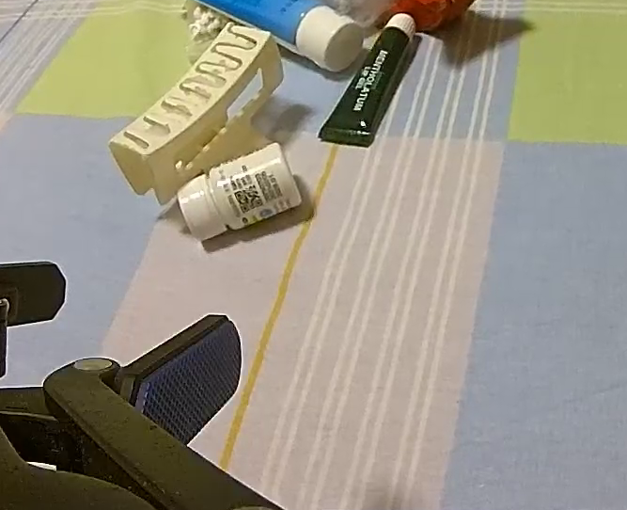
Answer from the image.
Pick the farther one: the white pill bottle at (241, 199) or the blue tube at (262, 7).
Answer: the blue tube
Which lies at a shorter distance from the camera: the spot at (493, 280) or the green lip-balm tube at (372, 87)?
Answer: the spot at (493, 280)
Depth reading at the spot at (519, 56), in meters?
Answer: approximately 0.325 m
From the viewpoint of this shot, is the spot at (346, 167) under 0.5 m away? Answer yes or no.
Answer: yes
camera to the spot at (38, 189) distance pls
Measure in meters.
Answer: approximately 0.358 m
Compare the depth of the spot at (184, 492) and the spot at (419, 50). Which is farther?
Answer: the spot at (419, 50)
